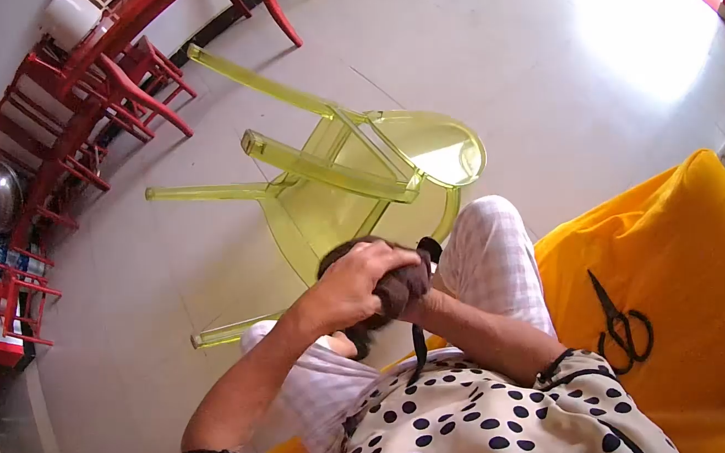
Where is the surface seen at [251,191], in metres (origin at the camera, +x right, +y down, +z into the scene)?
(-0.374, -0.121, 1.104)

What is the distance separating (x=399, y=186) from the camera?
0.788m

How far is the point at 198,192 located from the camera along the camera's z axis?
1068mm

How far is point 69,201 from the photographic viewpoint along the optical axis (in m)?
1.681

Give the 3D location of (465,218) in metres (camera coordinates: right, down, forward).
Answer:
(0.170, -0.014, 0.541)

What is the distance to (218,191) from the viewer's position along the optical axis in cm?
108.3

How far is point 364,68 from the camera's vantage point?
1457 mm

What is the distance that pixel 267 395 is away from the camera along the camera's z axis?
12.40 inches

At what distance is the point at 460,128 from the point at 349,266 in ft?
3.107

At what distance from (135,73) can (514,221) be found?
6.848ft

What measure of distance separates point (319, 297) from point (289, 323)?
0.041 metres

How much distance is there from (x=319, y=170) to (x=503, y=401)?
0.466 metres

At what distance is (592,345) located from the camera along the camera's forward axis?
0.431 meters

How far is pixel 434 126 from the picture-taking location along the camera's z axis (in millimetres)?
1125

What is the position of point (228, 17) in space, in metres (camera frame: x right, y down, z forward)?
(-0.945, -1.551, 1.988)

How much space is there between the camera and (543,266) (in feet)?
1.695
